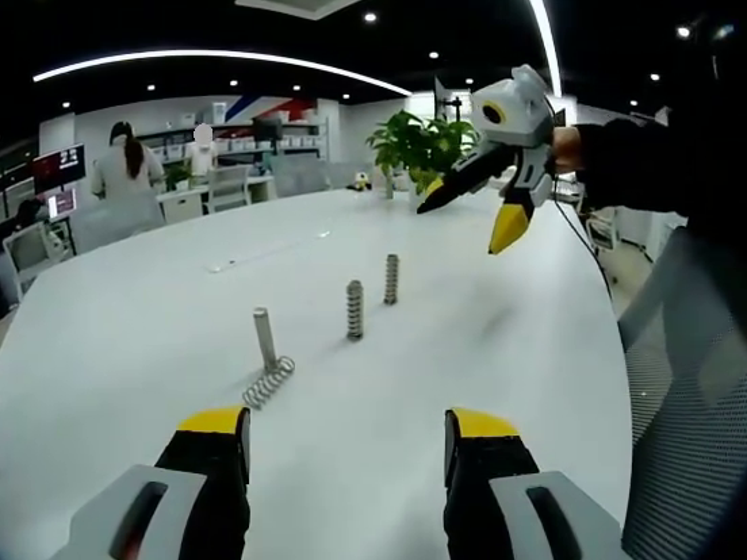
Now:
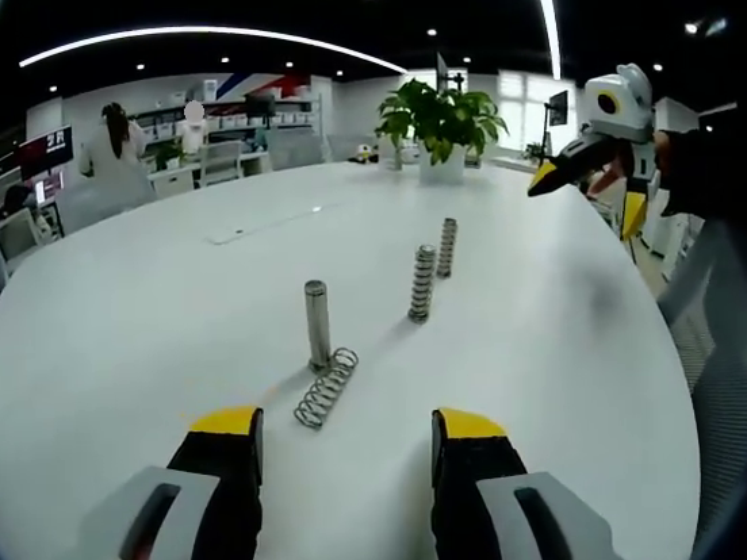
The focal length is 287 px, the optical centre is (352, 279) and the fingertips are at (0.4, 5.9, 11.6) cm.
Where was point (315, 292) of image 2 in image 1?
[260, 315]
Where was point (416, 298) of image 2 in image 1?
[350, 322]
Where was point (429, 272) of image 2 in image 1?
[358, 301]
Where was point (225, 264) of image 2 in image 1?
[219, 289]
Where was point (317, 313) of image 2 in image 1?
[263, 330]
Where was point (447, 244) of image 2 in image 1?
[391, 276]
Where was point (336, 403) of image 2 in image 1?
[272, 395]
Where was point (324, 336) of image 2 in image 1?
[269, 346]
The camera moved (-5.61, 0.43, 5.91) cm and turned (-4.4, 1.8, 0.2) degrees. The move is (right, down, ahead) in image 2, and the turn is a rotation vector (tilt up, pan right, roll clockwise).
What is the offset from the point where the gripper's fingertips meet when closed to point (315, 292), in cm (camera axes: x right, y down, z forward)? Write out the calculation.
In image 1: (260, 315)
Lens distortion: too large to triangulate
Estimated depth: about 14.3 cm
Right of the camera = (x - centre x) * depth / focal length = (315 - 352) * 14.3 / 287 = -1.8 cm
Down from the camera = (y - centre y) * depth / focal length = (292 - 279) * 14.3 / 287 = 0.6 cm
Offset = (right, down, depth) - fingertips = (-1.8, 0.6, 14.3) - (0.4, 5.9, 11.6) = (-2.2, -5.3, 2.7) cm
Between the fingers? no
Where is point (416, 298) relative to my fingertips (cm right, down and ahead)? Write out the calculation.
In image 1: (350, 322)
Lens distortion: small
Without the rotation = (350, 322) rotated by (4.4, -1.8, -0.2) degrees = (341, 300)
Shift in x = 341 - 416 = -75 px
Pixels from centre = 341 - 352 = -11 px
Depth = (focal length * move right - pixels from centre * move ahead) / shift = (287 * (-5.61) - (-11) * 5.91) / (-75) = (-1610.07 - (-65.01)) / (-75) = -1545.06 / (-75) = 20.6 cm
Right of the camera = (x - centre x) * depth / focal length = (416 - 352) * 20.6 / 287 = 4.6 cm
Down from the camera = (y - centre y) * depth / focal length = (298 - 279) * 20.6 / 287 = 1.4 cm
Offset = (right, down, depth) - fingertips = (4.6, 1.4, 20.6) - (0.4, 5.9, 11.6) = (4.2, -4.5, 9.0) cm
Between the fingers? no
